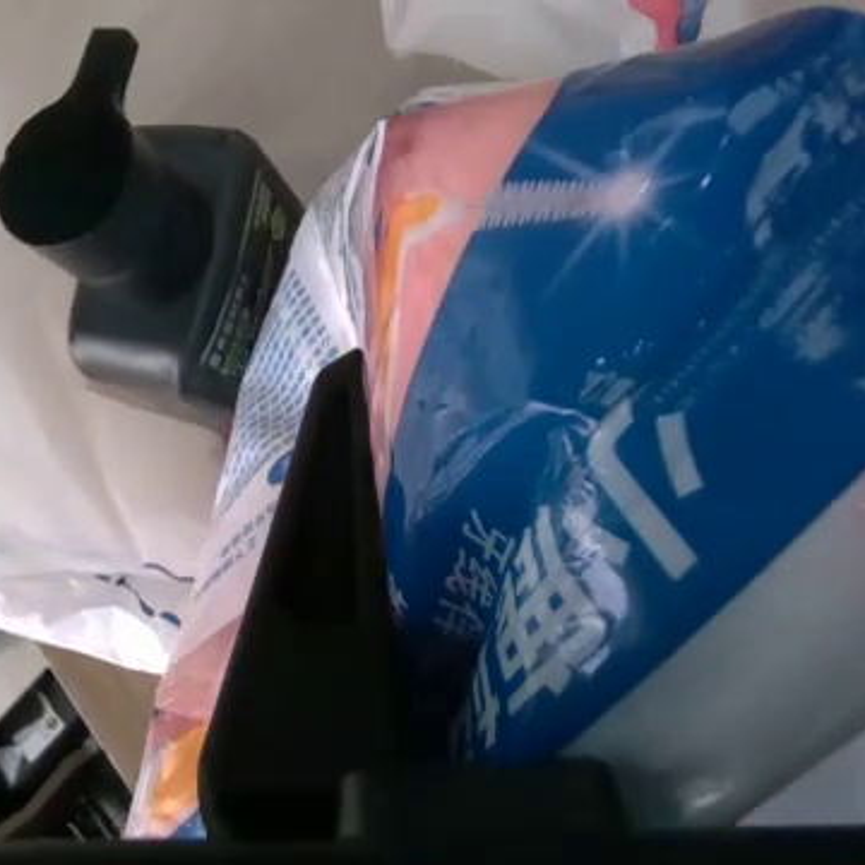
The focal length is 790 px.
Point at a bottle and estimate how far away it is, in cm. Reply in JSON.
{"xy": [157, 207], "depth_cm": 15.2}
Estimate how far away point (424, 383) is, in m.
0.068
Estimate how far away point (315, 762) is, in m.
0.069
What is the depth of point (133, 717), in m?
0.268
